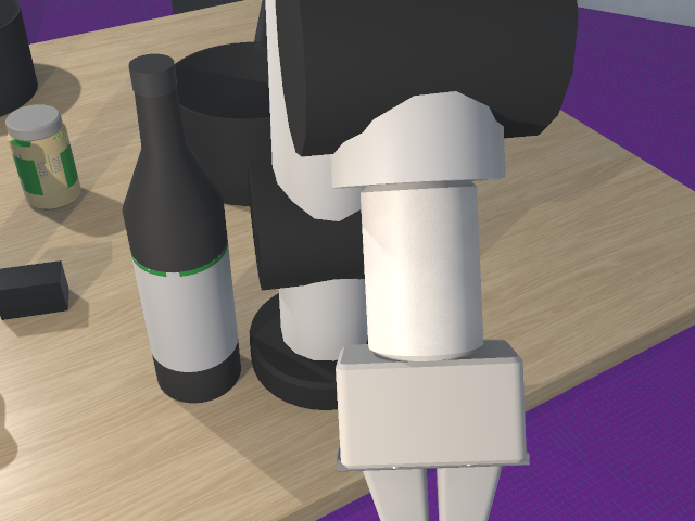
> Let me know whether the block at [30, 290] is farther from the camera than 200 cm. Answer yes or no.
No
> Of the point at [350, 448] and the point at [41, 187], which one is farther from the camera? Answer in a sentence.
Of the pair the point at [41, 187] and the point at [350, 448], the one farther out is the point at [41, 187].
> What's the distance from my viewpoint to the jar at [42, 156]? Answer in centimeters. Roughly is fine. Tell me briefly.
The depth at the jar at [42, 156] is 85 cm.
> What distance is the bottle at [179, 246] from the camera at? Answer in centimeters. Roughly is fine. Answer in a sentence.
Measured from the camera, the bottle at [179, 246] is 57 cm away.
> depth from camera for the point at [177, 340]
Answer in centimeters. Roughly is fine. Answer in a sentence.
The estimated depth of the point at [177, 340] from the camera is 63 cm.
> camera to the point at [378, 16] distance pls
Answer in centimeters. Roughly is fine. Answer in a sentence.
Relative to the camera, the point at [378, 16] sits at a depth of 31 cm.
